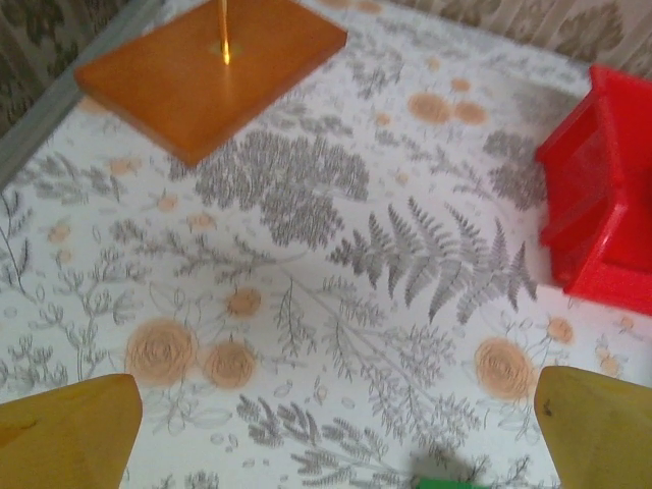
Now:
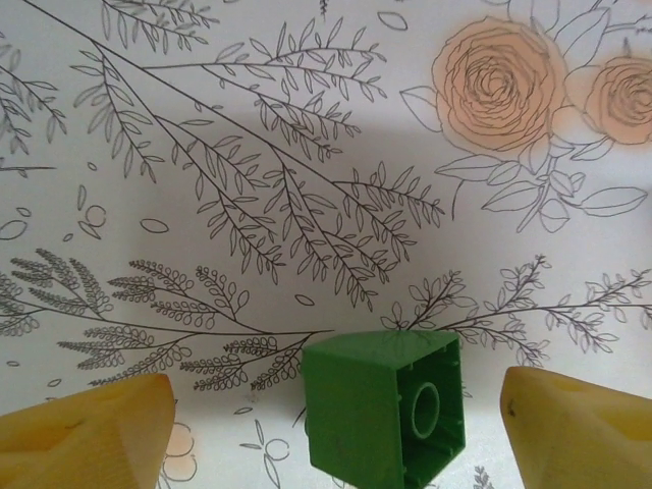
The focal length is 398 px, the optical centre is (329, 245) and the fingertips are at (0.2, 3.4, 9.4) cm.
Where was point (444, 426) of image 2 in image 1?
out of view
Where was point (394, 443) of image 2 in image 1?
out of view
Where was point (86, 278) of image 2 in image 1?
[311, 422]
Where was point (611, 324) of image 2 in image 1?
out of view
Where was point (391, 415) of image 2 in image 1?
out of view
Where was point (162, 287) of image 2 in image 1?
[347, 434]
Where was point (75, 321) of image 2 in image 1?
[302, 444]
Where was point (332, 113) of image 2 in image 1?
[432, 366]
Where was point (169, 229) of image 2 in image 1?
[354, 406]
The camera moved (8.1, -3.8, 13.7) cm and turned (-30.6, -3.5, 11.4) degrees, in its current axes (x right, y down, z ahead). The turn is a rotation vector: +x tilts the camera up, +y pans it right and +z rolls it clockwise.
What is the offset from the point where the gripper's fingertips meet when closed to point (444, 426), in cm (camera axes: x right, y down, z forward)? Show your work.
In image 1: out of view, so can't triangulate
Depth ≈ 10.6 cm
Right of the camera = (x − centre x) × depth / focal length = (444 − 329) × 10.6 / 398 = 3.1 cm
Down from the camera = (y − centre y) × depth / focal length = (426 − 245) × 10.6 / 398 = 4.8 cm
From the fingertips = (right, down, depth) − fingertips = (3.1, 4.8, 10.6) − (0.2, 3.4, 9.4) = (2.9, 1.4, 1.2) cm
Between the fingers? no
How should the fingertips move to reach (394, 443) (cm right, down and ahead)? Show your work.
In image 1: out of view, so can't triangulate
Depth ≈ 8.6 cm
Right of the camera = (x − centre x) × depth / focal length = (394 − 329) × 8.6 / 398 = 1.4 cm
Down from the camera = (y − centre y) × depth / focal length = (443 − 245) × 8.6 / 398 = 4.3 cm
From the fingertips = (right, down, depth) − fingertips = (1.4, 4.3, 8.6) − (0.2, 3.4, 9.4) = (1.2, 0.9, -0.8) cm
Between the fingers? yes
